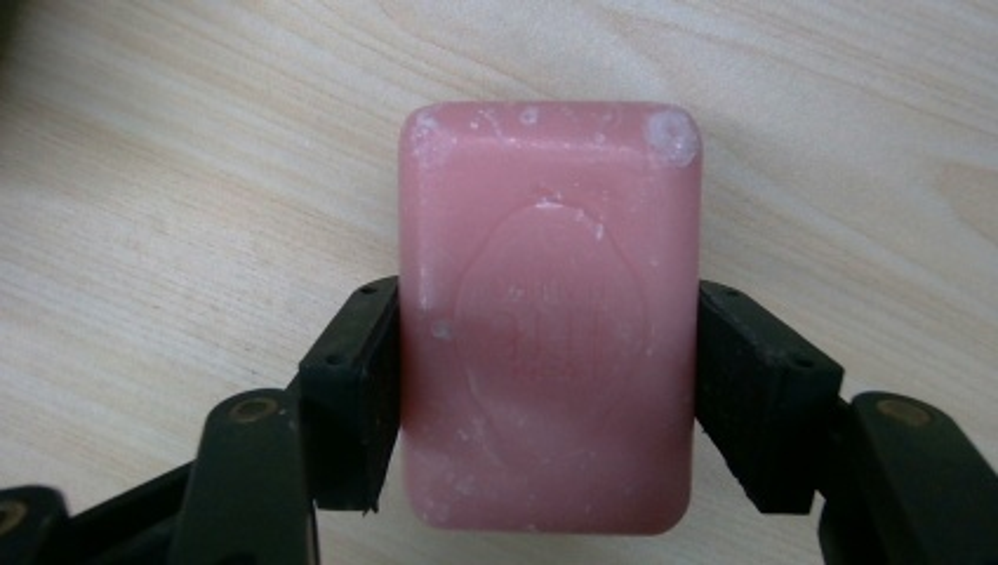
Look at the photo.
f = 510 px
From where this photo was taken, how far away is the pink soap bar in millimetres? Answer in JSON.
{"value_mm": 81}
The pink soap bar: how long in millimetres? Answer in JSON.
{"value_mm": 70}
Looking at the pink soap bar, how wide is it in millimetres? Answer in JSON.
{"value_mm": 49}
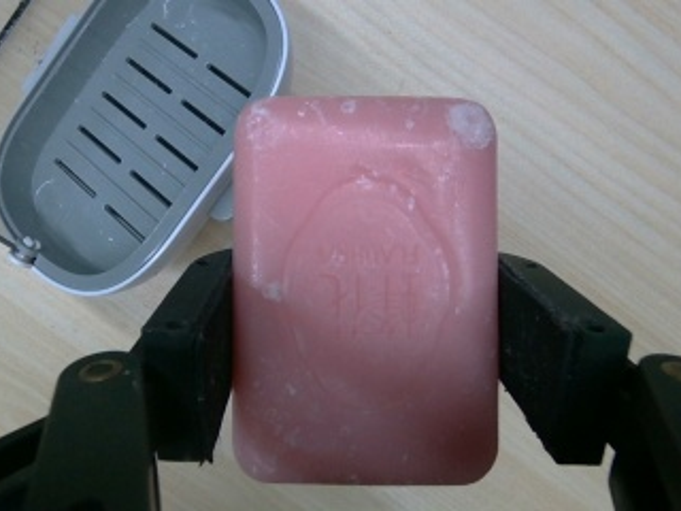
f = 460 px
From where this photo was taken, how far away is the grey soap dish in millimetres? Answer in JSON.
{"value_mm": 183}
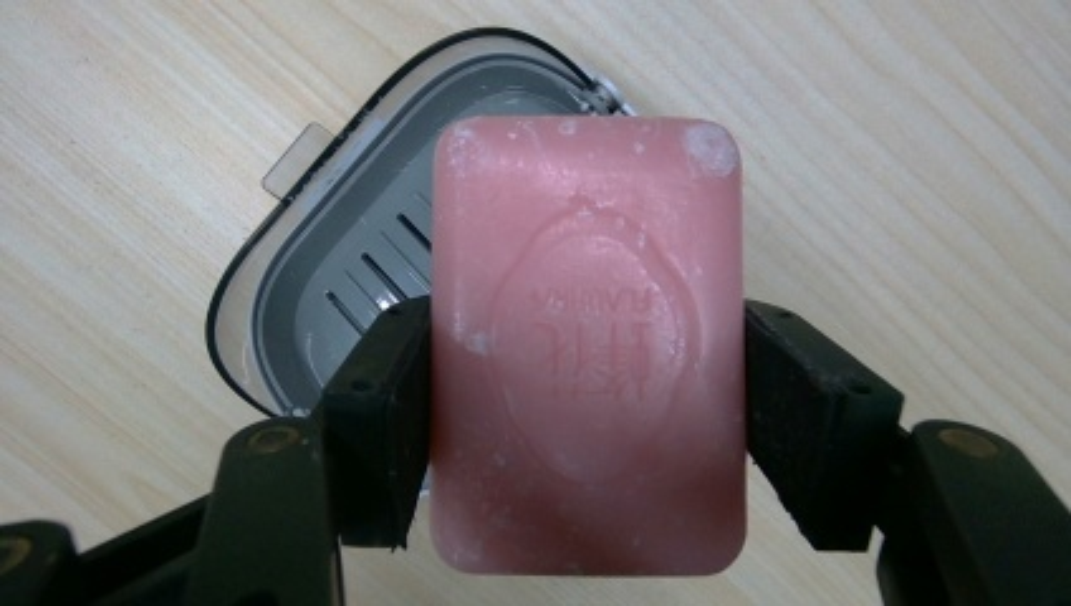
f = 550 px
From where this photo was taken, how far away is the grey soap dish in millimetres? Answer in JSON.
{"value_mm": 170}
